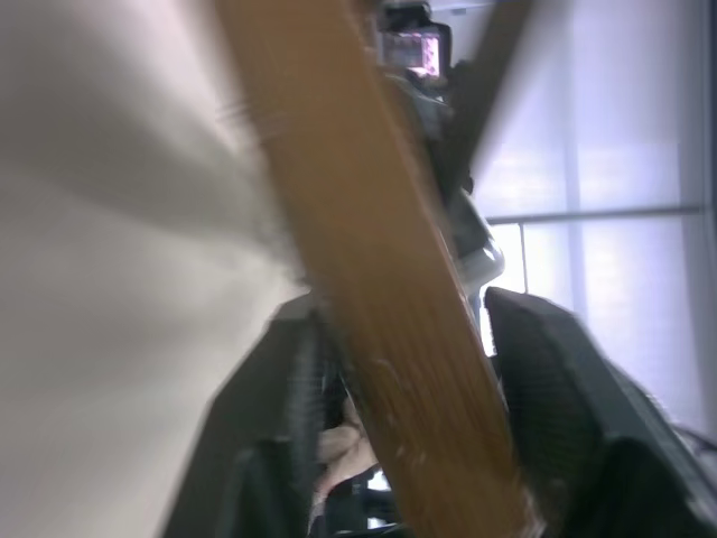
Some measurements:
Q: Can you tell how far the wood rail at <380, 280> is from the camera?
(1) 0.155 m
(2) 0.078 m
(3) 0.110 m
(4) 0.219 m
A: (2)
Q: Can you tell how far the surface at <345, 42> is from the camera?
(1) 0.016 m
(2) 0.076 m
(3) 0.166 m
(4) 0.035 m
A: (2)
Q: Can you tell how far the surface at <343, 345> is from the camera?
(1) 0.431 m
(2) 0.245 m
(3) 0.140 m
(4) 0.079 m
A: (4)
